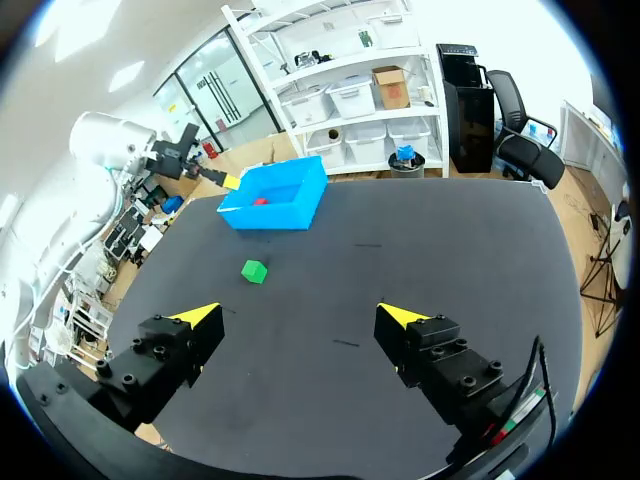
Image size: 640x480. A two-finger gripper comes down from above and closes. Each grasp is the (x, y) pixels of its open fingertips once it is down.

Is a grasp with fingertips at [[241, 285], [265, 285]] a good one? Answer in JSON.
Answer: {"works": false, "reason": "slips"}

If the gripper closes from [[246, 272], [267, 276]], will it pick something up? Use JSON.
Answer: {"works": true}

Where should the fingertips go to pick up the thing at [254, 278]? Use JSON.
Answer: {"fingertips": [[248, 292], [265, 257]]}

